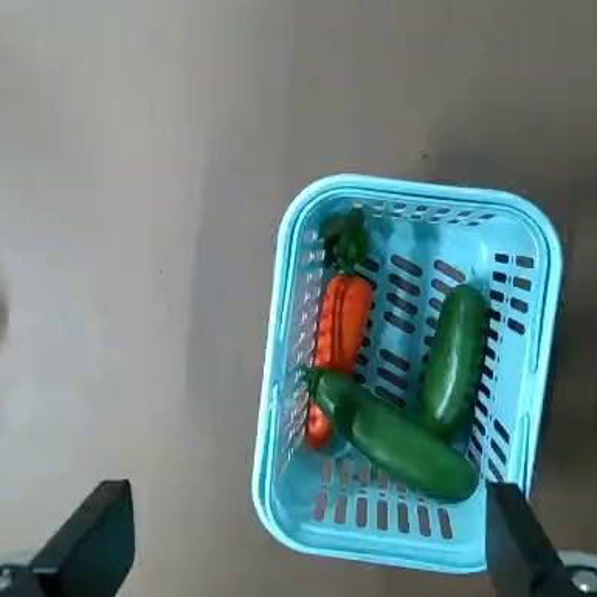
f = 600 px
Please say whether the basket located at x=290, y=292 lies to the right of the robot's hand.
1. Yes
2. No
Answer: 2
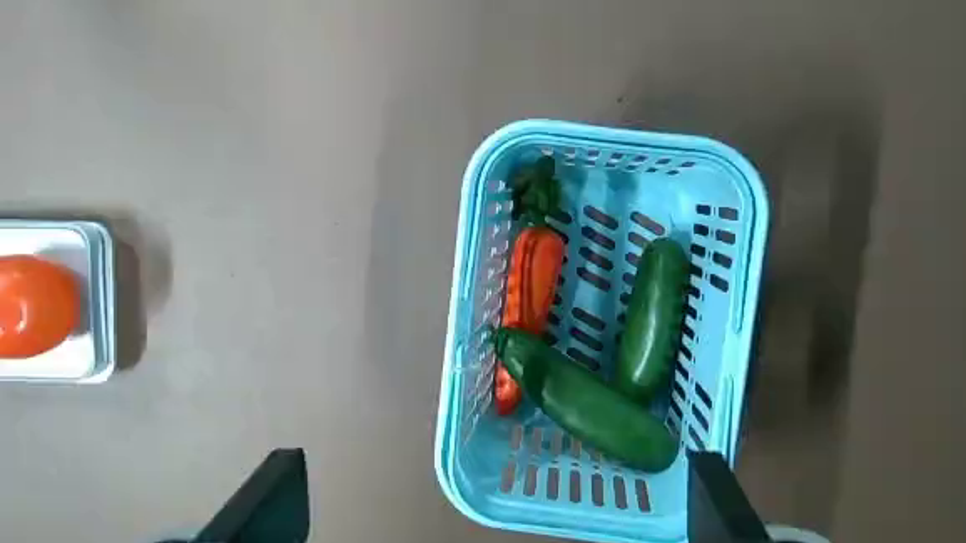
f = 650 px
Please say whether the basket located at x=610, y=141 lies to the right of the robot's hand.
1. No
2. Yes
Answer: 2
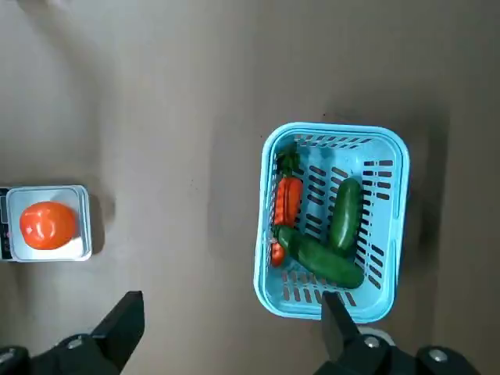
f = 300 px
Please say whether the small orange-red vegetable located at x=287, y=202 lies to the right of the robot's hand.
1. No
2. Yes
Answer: 2
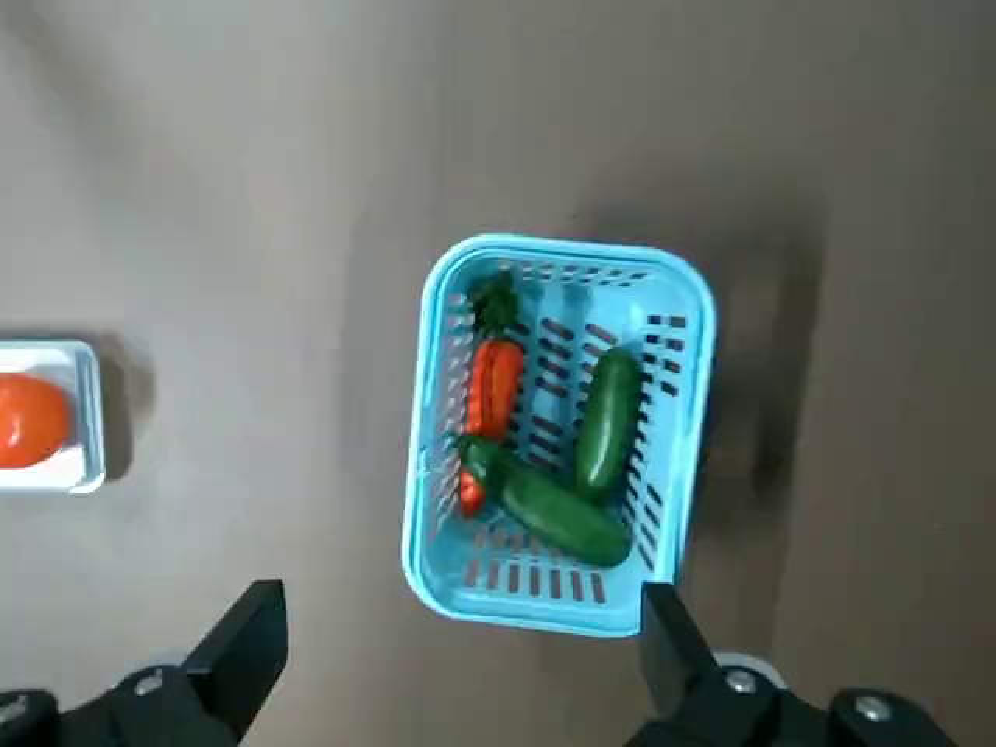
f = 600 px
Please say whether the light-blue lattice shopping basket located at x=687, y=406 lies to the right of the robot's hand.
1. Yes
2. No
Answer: 1
